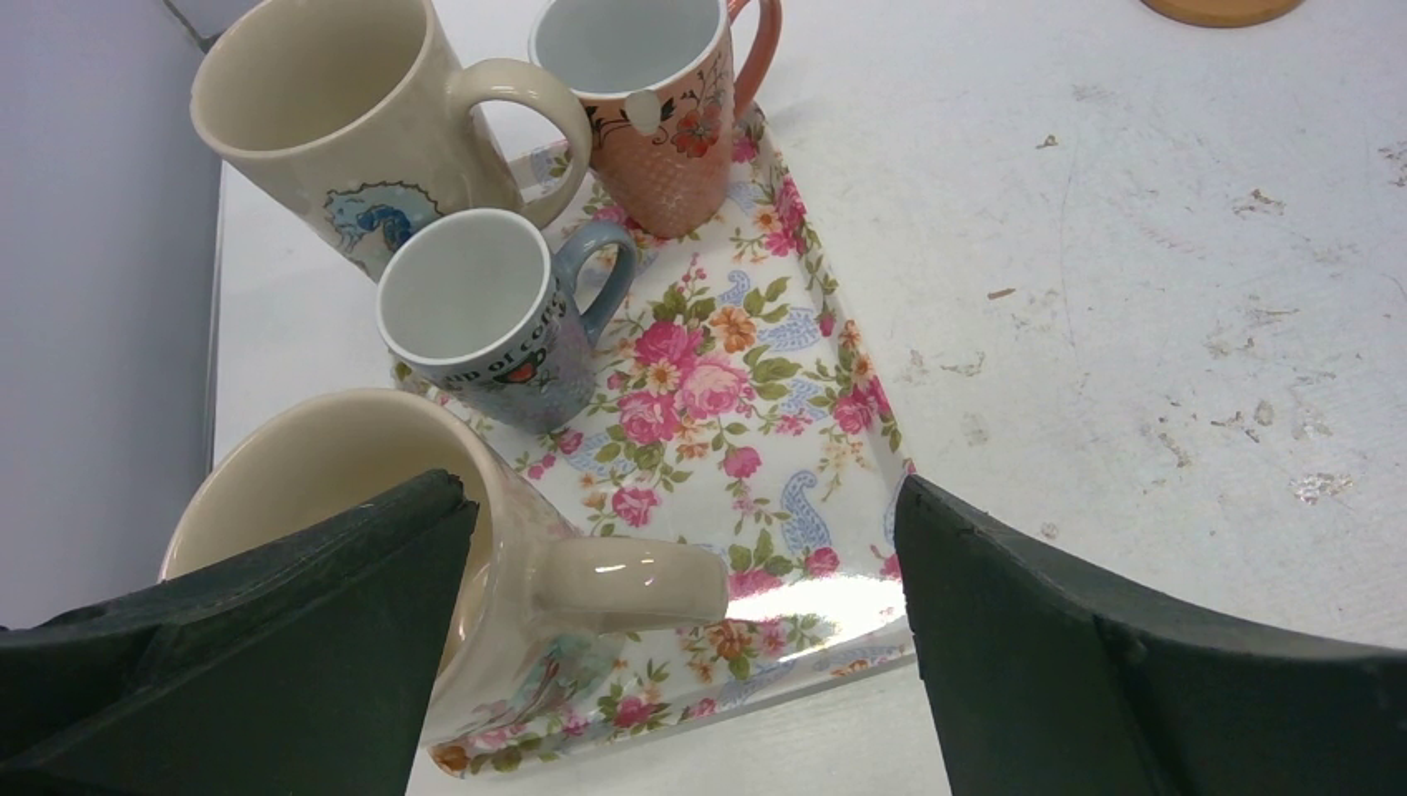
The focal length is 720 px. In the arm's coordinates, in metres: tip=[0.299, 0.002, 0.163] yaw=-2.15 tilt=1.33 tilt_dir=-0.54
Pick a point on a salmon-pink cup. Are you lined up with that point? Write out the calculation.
Salmon-pink cup: at (637, 53)
Where the gripper would land, going straight down: (710, 546)
Gap right in the image ≈ -0.038 m
Gap up in the image ≈ 0.230 m
Image right, in the arm's axes = (cos(yaw), sin(yaw)) = (cos(-2.15), sin(-2.15)) = (-0.547, -0.837)
Image up, in the arm's axes = (-sin(yaw), cos(yaw)) = (0.837, -0.547)
Move = gap right × image right + gap up × image up = -0.038 × (-0.547, -0.837) + 0.230 × (0.837, -0.547) = (0.213, -0.094) m
Goal = tip + move = (0.299, 0.002) + (0.213, -0.094) = (0.512, -0.092) m
Distance to move = √(0.213² + (-0.094)²) = 0.233 m
Lined up (within 0.02 m)? 0.233 ≥ 0.02, so no
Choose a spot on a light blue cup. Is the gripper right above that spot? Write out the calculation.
Light blue cup: at (442, 286)
Where the gripper would land, going straight down: (710, 546)
Gap right in the image ≈ -0.114 m
Gap up in the image ≈ 0.116 m
Image right, in the arm's axes = (cos(yaw), sin(yaw)) = (cos(-2.15), sin(-2.15)) = (-0.547, -0.837)
Image up, in the arm's axes = (-sin(yaw), cos(yaw)) = (0.837, -0.547)
Move = gap right × image right + gap up × image up = -0.114 × (-0.547, -0.837) + 0.116 × (0.837, -0.547) = (0.159, 0.032) m
Goal = tip + move = (0.299, 0.002) + (0.159, 0.032) = (0.458, 0.034) m
Distance to move = √(0.159² + 0.032²) = 0.162 m
Lined up (within 0.02 m)? 0.162 ≥ 0.02, so no
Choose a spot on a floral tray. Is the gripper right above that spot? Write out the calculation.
Floral tray: at (730, 451)
Where the gripper would land, going straight down: (710, 546)
Gap right in the image ≈ -0.007 m (measured in the arm's xy plane; from this camera angle, the point appears right of the landing spot)
Gap up in the image ≈ 0.068 m
Image right, in the arm's axes = (cos(yaw), sin(yaw)) = (cos(-2.15), sin(-2.15)) = (-0.547, -0.837)
Image up, in the arm's axes = (-sin(yaw), cos(yaw)) = (0.837, -0.547)
Move = gap right × image right + gap up × image up = -0.007 × (-0.547, -0.837) + 0.068 × (0.837, -0.547) = (0.061, -0.031) m
Goal = tip + move = (0.299, 0.002) + (0.061, -0.031) = (0.360, -0.029) m
Distance to move = √(0.061² + (-0.031)²) = 0.068 m
Lined up (within 0.02 m)? 0.068 ≥ 0.02, so no
